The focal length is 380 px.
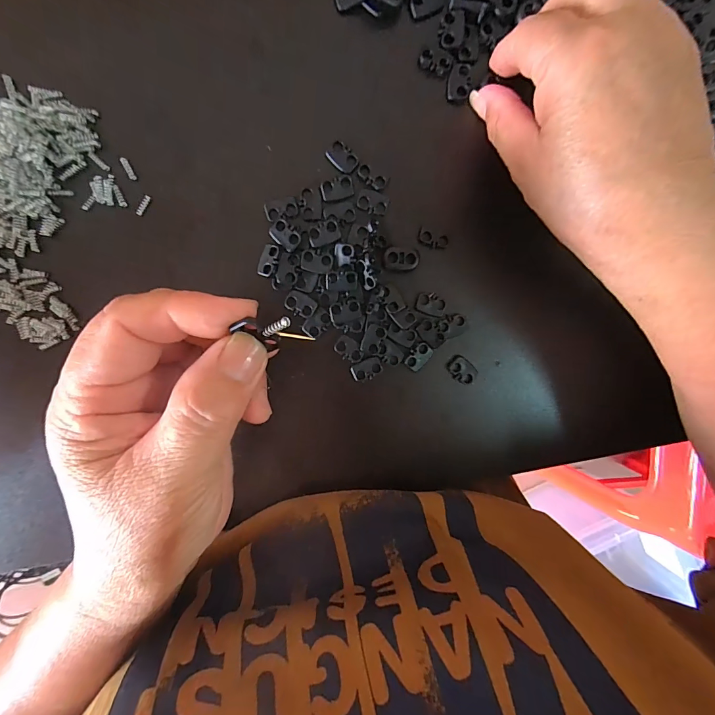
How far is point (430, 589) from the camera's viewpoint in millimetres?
180

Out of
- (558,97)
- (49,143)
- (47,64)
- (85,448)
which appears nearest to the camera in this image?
(85,448)

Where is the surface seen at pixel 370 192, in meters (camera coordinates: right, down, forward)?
(0.008, -0.092, 0.211)

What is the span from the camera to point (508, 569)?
0.187 meters

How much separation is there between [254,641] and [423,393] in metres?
0.202

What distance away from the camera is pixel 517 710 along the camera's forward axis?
0.138 metres

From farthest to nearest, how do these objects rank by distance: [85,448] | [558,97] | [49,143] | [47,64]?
[47,64], [49,143], [558,97], [85,448]

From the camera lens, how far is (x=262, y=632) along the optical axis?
0.174 metres

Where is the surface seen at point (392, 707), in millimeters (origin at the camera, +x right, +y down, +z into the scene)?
(14, 139, 151)

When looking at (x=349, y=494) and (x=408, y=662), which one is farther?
(x=349, y=494)

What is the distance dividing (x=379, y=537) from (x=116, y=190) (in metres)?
0.238

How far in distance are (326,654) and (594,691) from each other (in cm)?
10.4

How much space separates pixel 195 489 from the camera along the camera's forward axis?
128 millimetres

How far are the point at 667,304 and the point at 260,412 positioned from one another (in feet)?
0.560

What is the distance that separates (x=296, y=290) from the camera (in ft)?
0.710

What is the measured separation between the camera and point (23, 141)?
0.613 ft

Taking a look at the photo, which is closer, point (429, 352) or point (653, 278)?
point (653, 278)

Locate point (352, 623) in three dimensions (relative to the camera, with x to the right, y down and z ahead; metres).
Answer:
(-0.002, 0.119, 0.170)

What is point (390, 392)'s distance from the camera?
1.067 feet

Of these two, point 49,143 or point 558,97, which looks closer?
point 558,97

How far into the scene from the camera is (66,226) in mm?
207

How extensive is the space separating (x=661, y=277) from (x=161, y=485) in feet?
0.654

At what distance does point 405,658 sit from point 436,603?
0.025 meters
